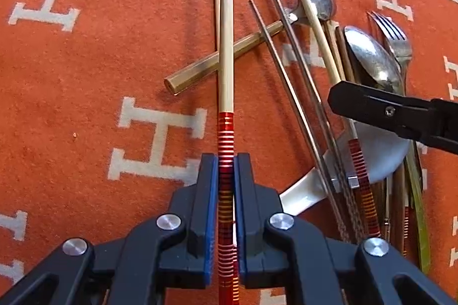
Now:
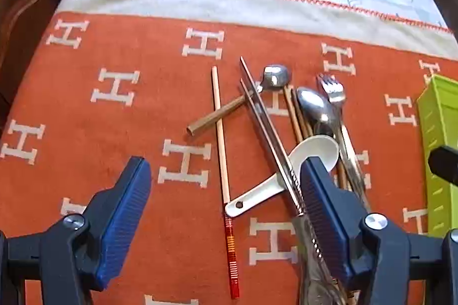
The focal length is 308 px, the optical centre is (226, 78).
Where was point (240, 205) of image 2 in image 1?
hidden
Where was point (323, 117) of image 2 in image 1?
[382, 77]
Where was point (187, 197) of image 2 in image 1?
[160, 206]
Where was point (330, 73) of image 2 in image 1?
[385, 12]
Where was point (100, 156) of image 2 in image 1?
[13, 124]
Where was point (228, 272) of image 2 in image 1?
out of view
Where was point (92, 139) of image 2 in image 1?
[3, 92]
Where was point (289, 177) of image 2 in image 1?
[334, 177]
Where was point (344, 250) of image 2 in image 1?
on the gripper
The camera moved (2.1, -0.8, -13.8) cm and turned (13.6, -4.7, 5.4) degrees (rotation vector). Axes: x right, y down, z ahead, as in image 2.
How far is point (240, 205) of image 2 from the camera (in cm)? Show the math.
In image 1: hidden, so can't triangulate
Depth by eye: about 26.2 cm
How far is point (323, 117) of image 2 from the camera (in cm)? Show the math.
In image 1: (382, 77)
Lens distortion: too large to triangulate
Depth by eye: about 31.4 cm
